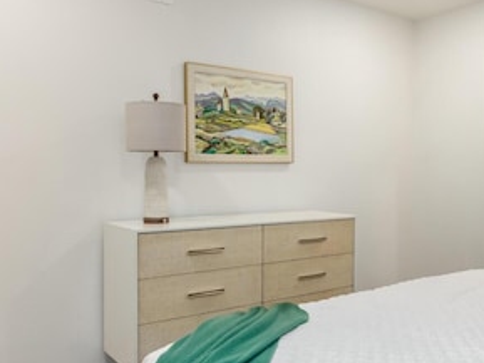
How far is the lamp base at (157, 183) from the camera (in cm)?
260.2
